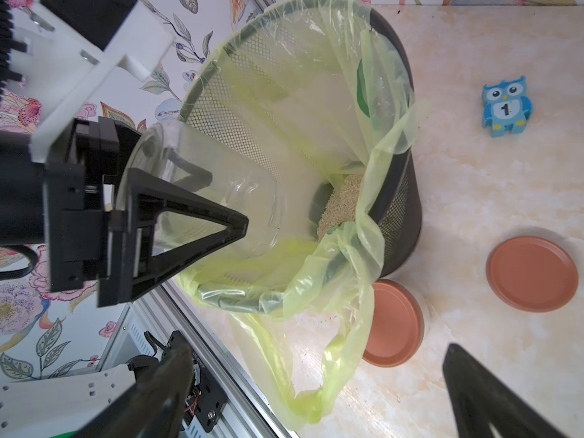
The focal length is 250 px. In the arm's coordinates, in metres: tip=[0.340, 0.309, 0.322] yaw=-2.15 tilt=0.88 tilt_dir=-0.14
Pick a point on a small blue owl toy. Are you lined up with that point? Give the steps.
Small blue owl toy: pixel (508, 106)
Where the gripper would land, going straight down: (405, 328)
Offset right in the image ≈ 0.145 m
Offset up in the image ≈ 0.259 m
Image right, in the arm's axes = (cos(yaw), sin(yaw)) = (cos(-2.15), sin(-2.15)) = (-0.547, -0.837)
Image up, in the arm's axes = (-sin(yaw), cos(yaw)) = (0.837, -0.547)
Move = offset right · image right + offset up · image up = 0.145 · (-0.547, -0.837) + 0.259 · (0.837, -0.547) = (0.137, -0.263) m
Target = tip + move = (0.340, 0.309) + (0.137, -0.263) = (0.477, 0.046) m
Distance to move = √(0.137² + (-0.263)²) = 0.297 m
Lined up (within 0.02 m)? 0.297 ≥ 0.02, so no
